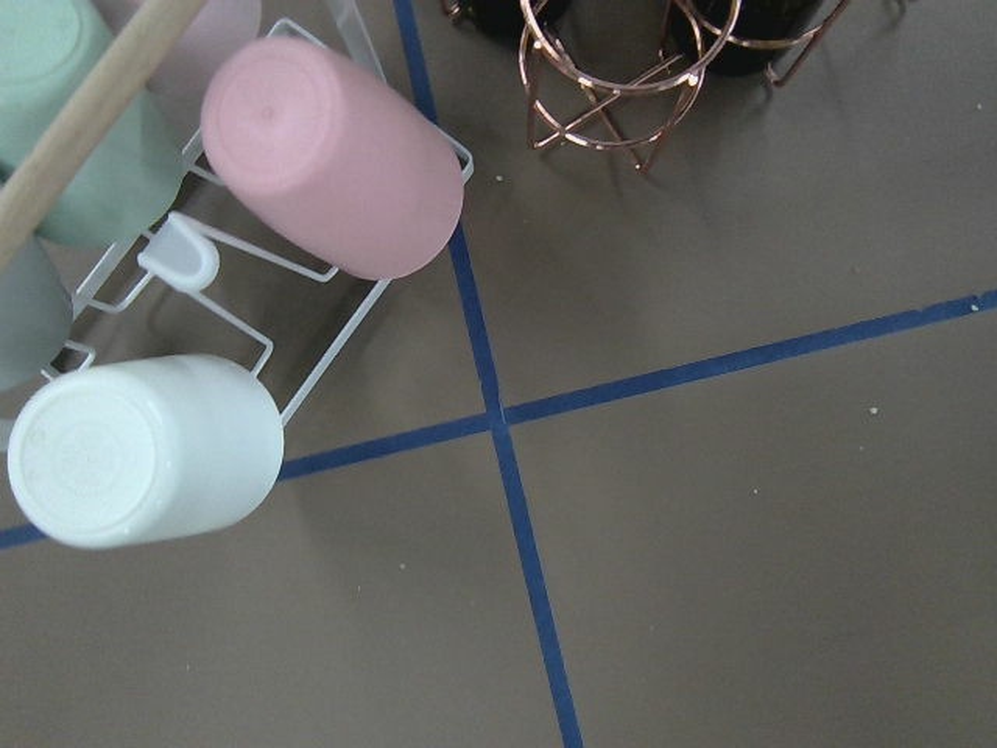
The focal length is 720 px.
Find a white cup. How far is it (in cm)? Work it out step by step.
Location: (147, 451)
Opposite edges: (132, 362), (158, 540)
Size in the image = √((158 - 132)² + (540 - 362)²) = 180 px
Real size ≈ 6.0 cm
Distance = focal length × real size / size in the image = 720 × 6.0 / 180 = 24.0 cm
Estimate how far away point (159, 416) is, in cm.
23.1
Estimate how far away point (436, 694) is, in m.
0.38
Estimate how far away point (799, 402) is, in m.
0.39
